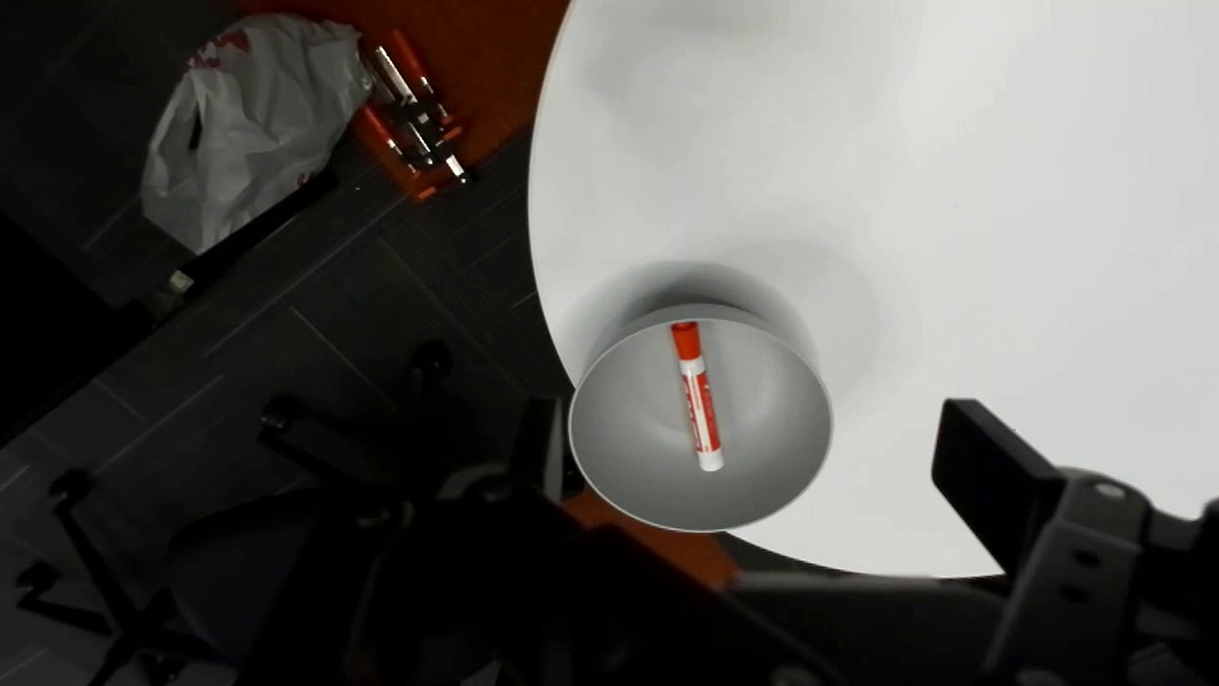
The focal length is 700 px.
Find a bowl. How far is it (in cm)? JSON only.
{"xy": [762, 477], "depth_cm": 50.7}
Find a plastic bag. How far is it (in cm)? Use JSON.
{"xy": [256, 125], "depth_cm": 91.7}
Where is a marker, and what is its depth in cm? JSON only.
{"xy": [699, 399], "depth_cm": 50.1}
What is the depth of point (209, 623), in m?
1.10
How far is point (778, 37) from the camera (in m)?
0.39
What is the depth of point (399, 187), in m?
1.20
